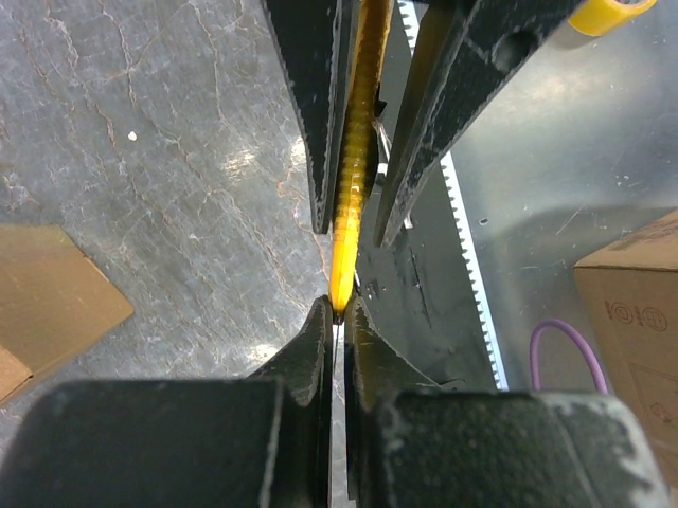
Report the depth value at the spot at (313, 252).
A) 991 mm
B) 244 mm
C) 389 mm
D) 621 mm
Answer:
C
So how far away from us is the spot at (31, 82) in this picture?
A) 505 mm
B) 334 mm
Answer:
B
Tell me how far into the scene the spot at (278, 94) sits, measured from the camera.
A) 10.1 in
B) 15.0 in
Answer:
B
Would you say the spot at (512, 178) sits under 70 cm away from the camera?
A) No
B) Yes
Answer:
B
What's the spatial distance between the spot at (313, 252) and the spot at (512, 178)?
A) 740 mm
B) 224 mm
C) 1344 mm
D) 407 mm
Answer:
B
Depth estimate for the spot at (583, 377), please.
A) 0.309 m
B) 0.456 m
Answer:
B
